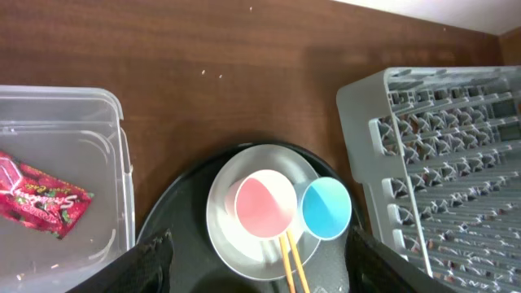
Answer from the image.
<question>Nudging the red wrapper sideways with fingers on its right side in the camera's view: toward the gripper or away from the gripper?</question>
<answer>away from the gripper</answer>
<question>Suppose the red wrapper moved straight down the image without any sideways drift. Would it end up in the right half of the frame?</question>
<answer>no</answer>
